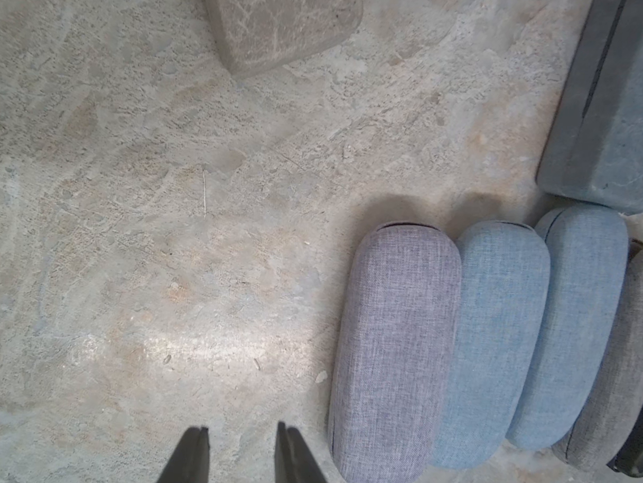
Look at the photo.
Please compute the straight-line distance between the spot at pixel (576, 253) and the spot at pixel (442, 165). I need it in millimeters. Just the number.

94

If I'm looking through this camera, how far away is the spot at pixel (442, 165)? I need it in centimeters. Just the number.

24.3

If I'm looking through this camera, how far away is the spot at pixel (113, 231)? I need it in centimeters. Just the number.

16.7

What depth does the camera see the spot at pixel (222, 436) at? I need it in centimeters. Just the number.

21.7

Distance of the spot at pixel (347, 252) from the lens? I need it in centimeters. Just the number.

22.8

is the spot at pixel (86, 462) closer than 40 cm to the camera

Yes

